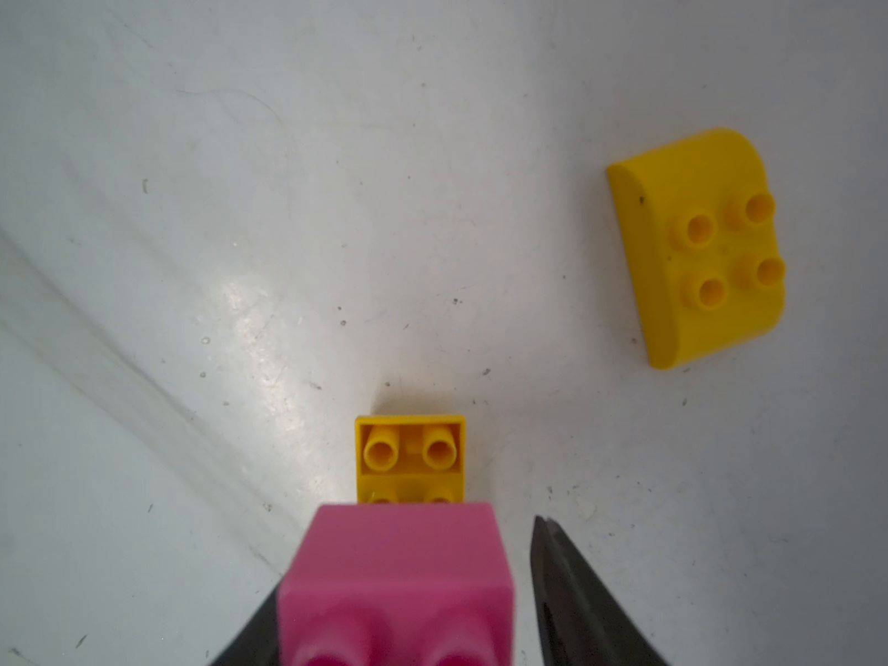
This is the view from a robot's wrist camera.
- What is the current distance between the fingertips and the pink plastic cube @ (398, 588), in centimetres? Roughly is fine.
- Roughly 5 centimetres.
